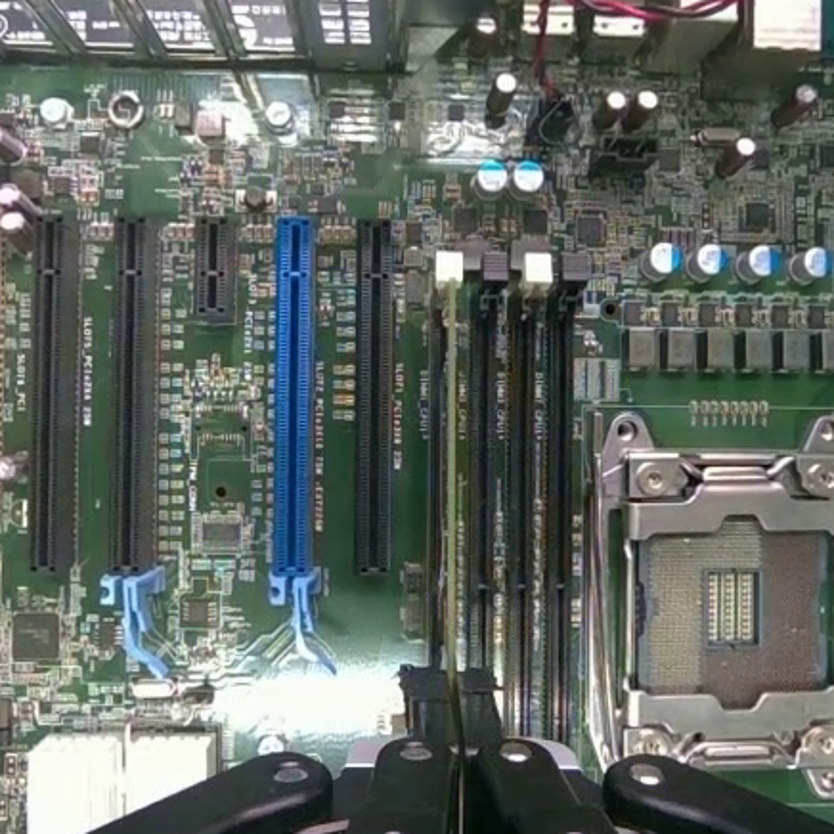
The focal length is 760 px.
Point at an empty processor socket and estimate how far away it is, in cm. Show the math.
Position in the image: (731, 605)
Edges: (738, 762), (744, 450)
Span in the image = sqrt((744 - 738)**2 + (762 - 450)**2) = 312 px
Physical span ~ 8.2 cm
Distance = focal length * physical span / span in the image = 760 * 8.2 / 312 = 20.0 cm
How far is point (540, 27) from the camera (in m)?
0.187
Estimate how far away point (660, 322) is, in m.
0.202
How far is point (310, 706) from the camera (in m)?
0.196
